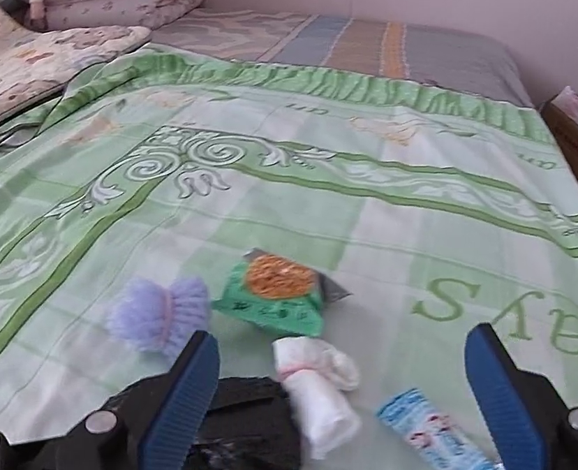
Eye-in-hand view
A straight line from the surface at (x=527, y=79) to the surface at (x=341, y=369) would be 1537 mm long.
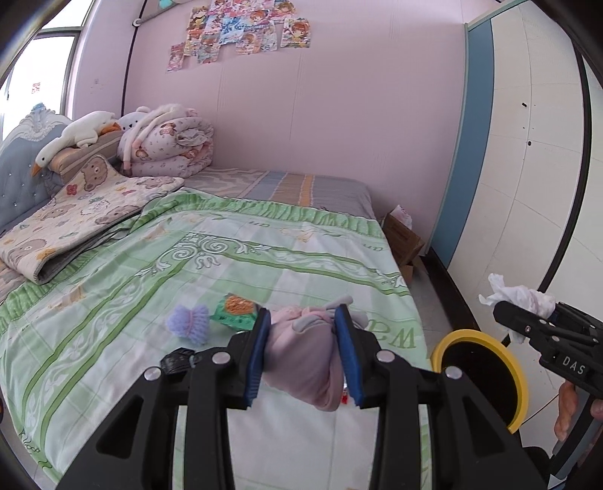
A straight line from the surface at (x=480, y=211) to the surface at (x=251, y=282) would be 1279 mm long.
